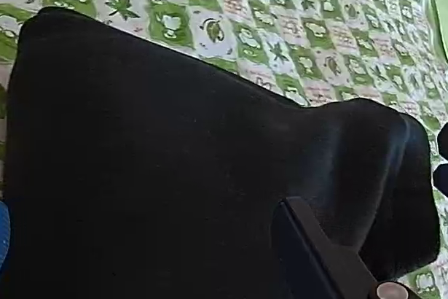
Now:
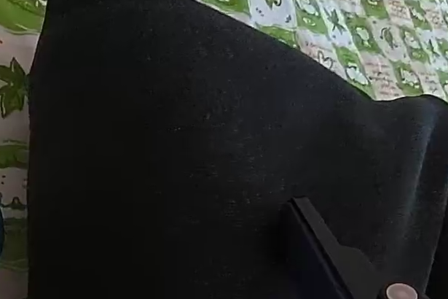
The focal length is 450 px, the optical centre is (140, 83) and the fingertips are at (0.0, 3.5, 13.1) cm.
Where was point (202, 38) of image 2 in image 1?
[147, 68]
